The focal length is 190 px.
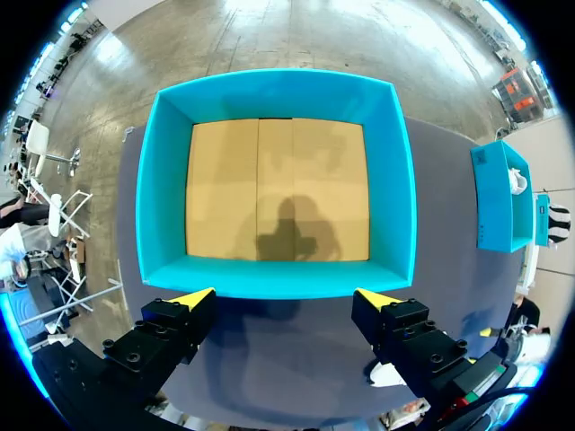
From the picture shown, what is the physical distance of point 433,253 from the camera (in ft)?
1.131

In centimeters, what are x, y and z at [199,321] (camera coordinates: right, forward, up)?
(-4.5, 8.0, -5.3)

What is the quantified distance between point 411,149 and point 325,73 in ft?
0.905

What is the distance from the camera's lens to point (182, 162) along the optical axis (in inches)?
12.47

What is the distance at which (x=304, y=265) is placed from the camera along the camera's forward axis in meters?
0.314

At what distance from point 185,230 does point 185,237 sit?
1.4 centimetres

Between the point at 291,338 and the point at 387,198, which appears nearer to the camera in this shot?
the point at 387,198

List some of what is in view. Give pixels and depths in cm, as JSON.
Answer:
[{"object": "shoebox", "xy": [278, 275], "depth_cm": 26.5}]

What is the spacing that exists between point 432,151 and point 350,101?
0.269 metres

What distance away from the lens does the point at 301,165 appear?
336 mm

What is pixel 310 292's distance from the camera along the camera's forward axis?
0.207 m

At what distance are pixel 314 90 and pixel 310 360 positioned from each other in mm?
532

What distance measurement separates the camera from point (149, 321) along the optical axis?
6.0cm

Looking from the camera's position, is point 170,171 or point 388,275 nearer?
point 388,275

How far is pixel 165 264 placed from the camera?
261 millimetres

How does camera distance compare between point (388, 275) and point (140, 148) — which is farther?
point (140, 148)

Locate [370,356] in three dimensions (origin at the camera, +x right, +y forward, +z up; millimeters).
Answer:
(209, 345, -338)

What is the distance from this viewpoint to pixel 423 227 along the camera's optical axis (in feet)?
1.129
